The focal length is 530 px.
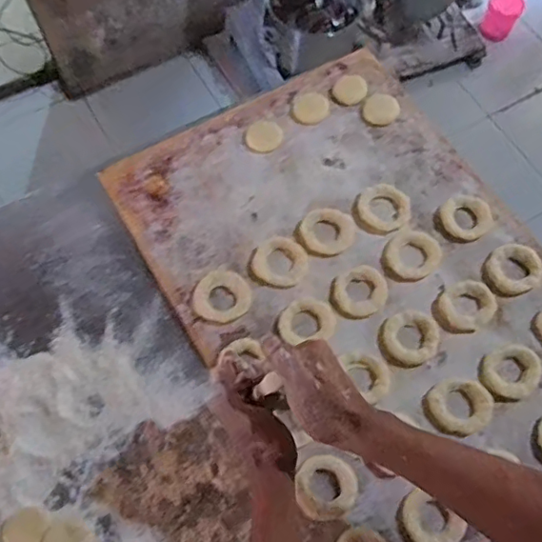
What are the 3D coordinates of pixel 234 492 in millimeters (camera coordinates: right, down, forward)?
(-38, 234, 541)

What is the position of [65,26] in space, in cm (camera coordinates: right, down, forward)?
(-63.7, -75.0, 172.1)

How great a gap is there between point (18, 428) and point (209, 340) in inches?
8.69

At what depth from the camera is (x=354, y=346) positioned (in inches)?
23.54

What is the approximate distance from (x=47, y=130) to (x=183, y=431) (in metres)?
1.55

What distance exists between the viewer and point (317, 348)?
16.99 inches

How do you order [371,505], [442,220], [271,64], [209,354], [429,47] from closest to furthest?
[371,505] → [209,354] → [442,220] → [271,64] → [429,47]

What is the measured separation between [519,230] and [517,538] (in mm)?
394

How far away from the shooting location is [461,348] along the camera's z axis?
0.60m

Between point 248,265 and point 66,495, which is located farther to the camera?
point 248,265

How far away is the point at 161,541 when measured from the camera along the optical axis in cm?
52.0

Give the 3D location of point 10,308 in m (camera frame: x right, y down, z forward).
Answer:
(-0.308, 0.046, 0.628)

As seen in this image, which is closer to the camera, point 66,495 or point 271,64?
point 66,495

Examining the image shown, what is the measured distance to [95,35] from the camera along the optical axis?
1779 millimetres

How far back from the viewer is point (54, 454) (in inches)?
21.55

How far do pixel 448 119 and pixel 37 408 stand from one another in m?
1.75

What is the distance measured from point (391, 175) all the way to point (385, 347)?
0.23 meters

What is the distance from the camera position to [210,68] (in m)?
1.93

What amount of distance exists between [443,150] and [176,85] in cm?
144.0

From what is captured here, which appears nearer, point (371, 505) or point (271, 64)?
point (371, 505)

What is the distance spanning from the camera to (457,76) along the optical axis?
6.172ft

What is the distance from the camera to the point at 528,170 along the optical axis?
6.021ft

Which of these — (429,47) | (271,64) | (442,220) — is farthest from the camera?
(429,47)
